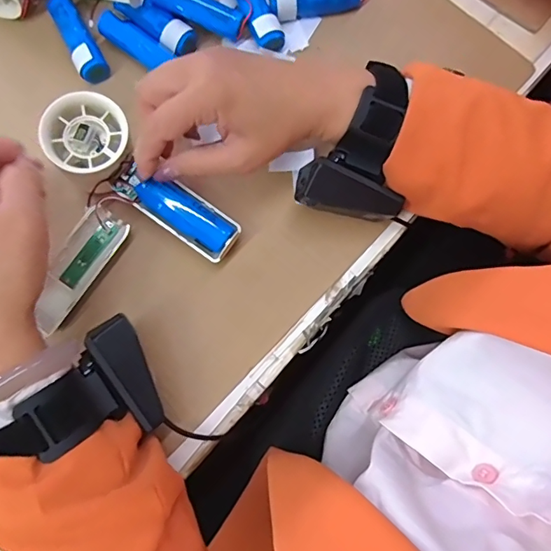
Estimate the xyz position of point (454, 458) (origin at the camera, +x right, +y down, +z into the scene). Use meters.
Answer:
(0.092, 0.095, 0.256)

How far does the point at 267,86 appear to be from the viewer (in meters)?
0.277

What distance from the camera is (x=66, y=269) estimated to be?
0.331m

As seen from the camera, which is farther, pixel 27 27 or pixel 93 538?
pixel 27 27

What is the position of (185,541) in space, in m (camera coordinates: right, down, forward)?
(-0.053, 0.152, 0.272)

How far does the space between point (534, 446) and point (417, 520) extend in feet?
0.229

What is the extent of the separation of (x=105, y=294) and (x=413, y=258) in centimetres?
27.1

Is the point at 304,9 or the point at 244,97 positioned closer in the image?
the point at 244,97

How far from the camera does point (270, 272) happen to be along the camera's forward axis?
345mm

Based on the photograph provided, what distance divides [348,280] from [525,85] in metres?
0.217

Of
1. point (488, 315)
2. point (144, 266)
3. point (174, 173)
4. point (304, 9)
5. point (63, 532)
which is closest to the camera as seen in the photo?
point (63, 532)

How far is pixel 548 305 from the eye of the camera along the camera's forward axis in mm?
244

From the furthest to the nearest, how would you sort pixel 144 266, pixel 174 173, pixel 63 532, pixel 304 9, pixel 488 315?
pixel 304 9 → pixel 144 266 → pixel 174 173 → pixel 488 315 → pixel 63 532

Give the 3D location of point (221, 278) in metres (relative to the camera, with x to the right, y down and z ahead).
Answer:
(-0.040, 0.002, 0.339)

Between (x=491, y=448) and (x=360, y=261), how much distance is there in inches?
5.84

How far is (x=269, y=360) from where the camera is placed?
1.114ft

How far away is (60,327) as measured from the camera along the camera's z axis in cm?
32.7

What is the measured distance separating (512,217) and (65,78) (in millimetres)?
343

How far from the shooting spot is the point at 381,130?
0.295 metres

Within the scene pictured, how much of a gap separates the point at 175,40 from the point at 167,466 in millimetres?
307

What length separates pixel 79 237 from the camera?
1.080ft

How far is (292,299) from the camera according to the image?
1.129 ft

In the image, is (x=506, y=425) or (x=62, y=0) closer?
(x=506, y=425)
